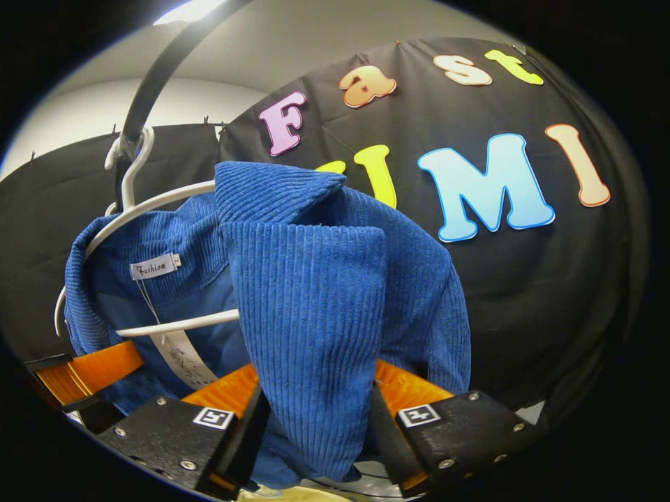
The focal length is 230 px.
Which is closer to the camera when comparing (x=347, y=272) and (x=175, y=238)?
(x=347, y=272)

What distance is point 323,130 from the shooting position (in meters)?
0.759

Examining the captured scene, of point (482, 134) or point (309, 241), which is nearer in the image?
point (309, 241)

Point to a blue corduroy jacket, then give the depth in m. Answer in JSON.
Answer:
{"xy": [301, 293], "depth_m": 0.087}

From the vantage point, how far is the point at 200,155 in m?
0.980

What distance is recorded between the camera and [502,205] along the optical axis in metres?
0.496

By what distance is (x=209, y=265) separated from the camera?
0.153 metres

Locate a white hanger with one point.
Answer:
(148, 205)

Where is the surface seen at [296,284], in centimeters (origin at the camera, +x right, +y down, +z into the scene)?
(-1.5, 1.5, 8.7)

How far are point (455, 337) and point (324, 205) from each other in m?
0.122

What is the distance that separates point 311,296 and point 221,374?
0.504 ft

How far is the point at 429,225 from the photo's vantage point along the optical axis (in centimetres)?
63.5

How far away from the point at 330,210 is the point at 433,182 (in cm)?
61.0

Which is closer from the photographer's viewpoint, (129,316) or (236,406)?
(236,406)

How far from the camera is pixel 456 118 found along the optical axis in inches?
20.15

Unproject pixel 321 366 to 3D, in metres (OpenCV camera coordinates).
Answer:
(-0.005, 0.057, 0.087)

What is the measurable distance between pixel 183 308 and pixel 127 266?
0.068 m

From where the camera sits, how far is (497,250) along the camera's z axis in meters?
0.526

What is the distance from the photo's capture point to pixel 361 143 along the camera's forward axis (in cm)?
70.7
